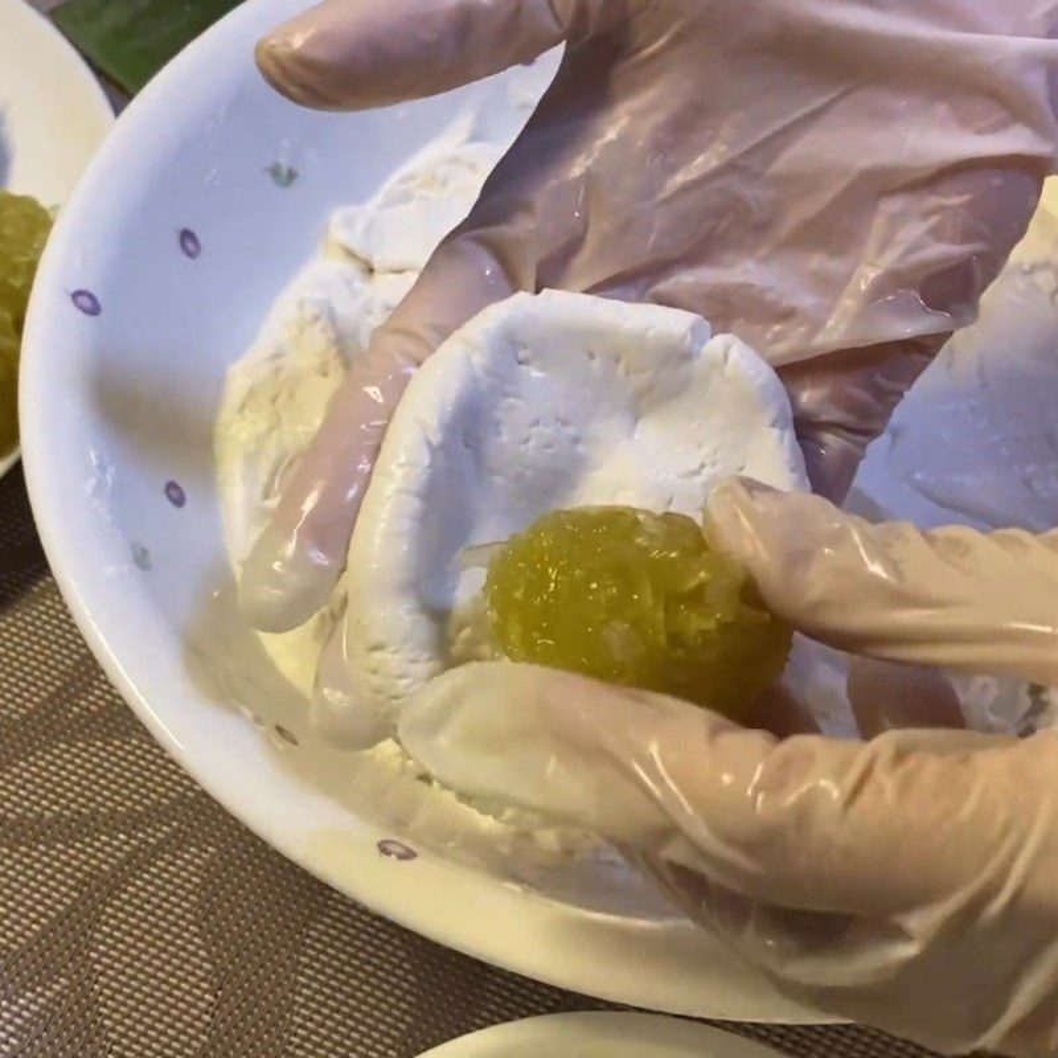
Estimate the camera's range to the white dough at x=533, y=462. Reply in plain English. The z-distance from the camera to the white dough at x=533, y=462 is 12.5 inches.
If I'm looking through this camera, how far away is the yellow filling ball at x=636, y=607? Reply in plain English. The camera is separated from the yellow filling ball at x=636, y=607 by 10.4 inches.
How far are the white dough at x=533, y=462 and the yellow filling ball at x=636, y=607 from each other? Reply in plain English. Between the white dough at x=533, y=462 and the yellow filling ball at x=636, y=607, the distance is 2.3 inches.
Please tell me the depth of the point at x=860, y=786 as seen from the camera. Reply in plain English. The range from the camera to the point at x=860, y=786 is 9.8 inches.
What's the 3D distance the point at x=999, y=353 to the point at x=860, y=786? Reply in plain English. Measured point to point, the point at x=999, y=353 and the point at x=860, y=786 are 6.9 inches apart.
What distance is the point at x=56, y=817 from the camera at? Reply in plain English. Relative to the camera, the point at x=56, y=817 sits at a depth of 14.2 inches.
